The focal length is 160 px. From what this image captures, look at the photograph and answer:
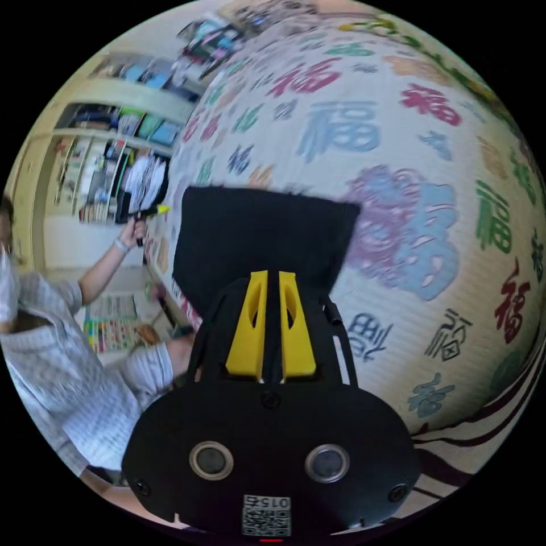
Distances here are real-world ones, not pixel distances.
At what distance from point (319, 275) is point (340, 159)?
6.62 inches

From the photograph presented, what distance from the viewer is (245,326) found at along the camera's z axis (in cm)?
7.6

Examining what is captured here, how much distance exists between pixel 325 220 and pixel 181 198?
1.660 feet

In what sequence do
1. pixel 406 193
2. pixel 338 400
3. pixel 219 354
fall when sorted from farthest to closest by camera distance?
pixel 406 193, pixel 219 354, pixel 338 400

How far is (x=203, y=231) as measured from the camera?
36.3cm

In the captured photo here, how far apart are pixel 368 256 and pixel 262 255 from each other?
16.2 cm

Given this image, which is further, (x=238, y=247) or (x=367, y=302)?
(x=238, y=247)

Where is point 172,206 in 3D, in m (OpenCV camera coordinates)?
(-0.384, -0.269, 0.517)

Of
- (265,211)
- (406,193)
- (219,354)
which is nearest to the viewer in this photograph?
(219,354)

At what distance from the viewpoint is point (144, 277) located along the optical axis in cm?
210.0

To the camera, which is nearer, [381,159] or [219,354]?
[219,354]

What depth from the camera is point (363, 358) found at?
177 mm

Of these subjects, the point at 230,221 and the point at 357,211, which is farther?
the point at 230,221

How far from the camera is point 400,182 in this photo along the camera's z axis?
13.7 cm

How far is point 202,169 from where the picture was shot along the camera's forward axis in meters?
0.387

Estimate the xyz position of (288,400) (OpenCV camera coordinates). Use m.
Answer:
(0.005, 0.041, 0.044)

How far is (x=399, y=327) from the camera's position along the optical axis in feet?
0.496

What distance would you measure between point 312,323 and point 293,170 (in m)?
0.236

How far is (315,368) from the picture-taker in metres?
0.059

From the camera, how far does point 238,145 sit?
0.292 metres

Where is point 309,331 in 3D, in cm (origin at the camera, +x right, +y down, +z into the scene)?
(1.9, 2.7, 7.4)

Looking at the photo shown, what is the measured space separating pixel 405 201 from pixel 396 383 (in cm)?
23.4

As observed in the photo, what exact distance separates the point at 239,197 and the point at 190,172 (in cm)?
32.4
